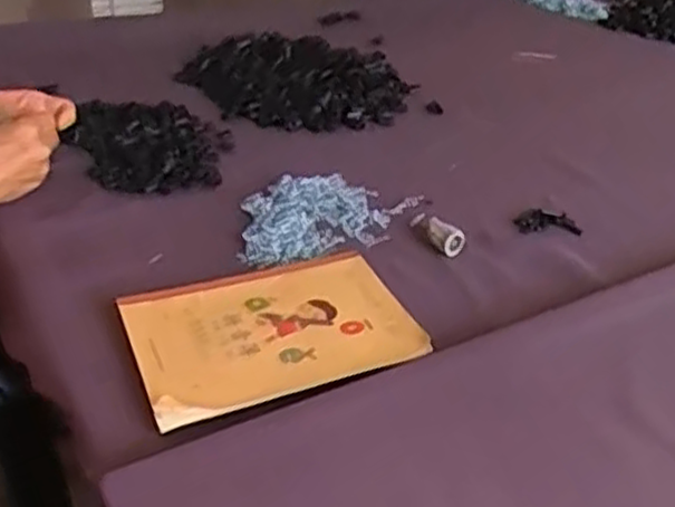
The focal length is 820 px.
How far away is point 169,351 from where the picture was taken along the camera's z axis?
0.612 m

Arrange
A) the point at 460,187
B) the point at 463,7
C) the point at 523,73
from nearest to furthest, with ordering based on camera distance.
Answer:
the point at 460,187 < the point at 523,73 < the point at 463,7

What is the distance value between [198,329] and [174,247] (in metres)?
0.142

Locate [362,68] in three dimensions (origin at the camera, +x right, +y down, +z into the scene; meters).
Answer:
(0.033, -0.246, 1.094)

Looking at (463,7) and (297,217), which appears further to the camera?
(463,7)

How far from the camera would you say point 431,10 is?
151.8cm

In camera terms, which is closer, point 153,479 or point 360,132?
point 153,479

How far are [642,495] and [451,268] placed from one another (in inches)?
11.77

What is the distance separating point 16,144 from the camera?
77.0 centimetres

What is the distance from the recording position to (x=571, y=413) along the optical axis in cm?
55.9

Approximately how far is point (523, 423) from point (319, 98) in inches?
23.01

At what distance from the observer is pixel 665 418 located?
56.3 cm

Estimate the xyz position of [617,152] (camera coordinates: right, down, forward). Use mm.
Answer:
(352, -127, 1016)

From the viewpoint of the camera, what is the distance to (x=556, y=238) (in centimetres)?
80.1

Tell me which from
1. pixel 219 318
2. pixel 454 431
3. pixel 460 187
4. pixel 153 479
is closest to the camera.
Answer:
pixel 153 479

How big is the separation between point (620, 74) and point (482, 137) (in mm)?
344

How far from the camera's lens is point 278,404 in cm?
57.2

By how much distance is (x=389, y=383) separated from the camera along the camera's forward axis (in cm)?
59.0

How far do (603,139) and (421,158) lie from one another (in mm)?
260

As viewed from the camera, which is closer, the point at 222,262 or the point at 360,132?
the point at 222,262

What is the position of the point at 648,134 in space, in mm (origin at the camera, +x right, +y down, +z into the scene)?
(404, -154, 1046)

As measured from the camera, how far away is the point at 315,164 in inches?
36.64

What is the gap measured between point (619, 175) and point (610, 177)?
0.012 meters
